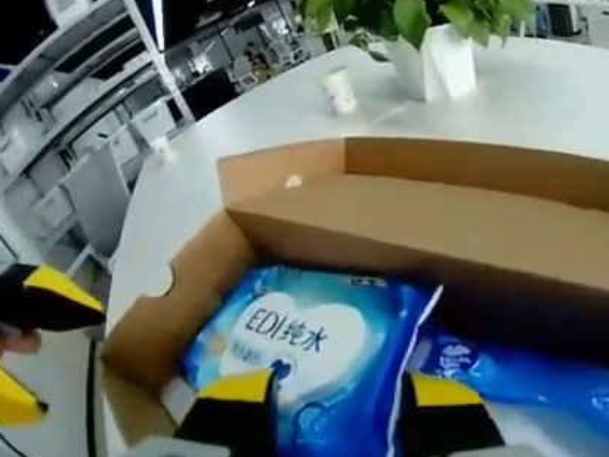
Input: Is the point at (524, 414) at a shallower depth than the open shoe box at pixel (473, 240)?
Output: yes
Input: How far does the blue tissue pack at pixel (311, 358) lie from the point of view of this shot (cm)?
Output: 14.4 cm from the camera.
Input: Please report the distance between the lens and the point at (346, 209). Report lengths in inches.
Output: Depth: 7.6 in.
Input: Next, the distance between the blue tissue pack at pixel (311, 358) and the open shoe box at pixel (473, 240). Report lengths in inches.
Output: Close to 3.8 in.
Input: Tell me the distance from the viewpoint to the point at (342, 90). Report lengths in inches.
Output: Approximately 21.1 in.
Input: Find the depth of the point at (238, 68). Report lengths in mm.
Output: The camera is 4522 mm from the point at (238, 68).
